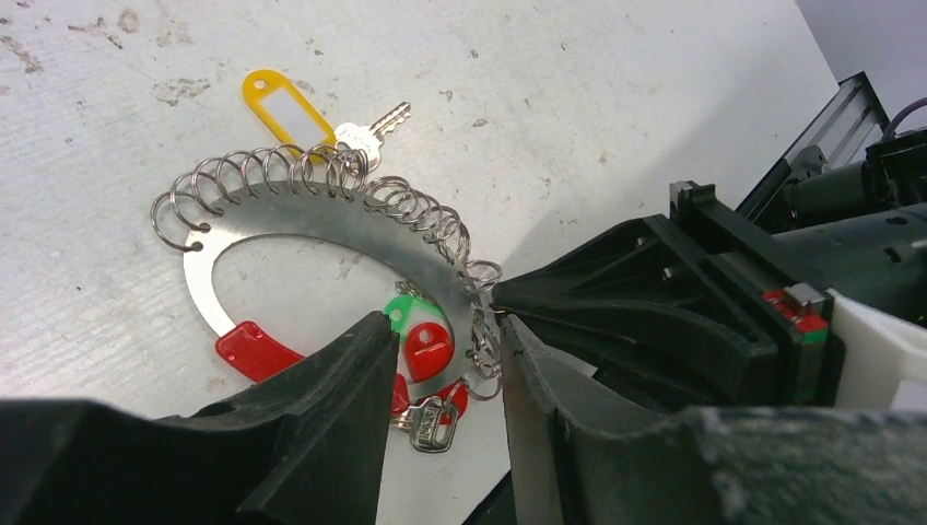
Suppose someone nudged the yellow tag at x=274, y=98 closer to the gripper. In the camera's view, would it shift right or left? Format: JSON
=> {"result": "right"}
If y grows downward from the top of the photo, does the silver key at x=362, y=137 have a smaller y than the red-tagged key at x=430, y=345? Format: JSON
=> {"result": "yes"}
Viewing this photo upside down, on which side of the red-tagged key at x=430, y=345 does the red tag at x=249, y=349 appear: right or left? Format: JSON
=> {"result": "right"}
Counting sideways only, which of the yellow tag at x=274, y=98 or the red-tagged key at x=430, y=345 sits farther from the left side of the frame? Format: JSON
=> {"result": "the red-tagged key"}
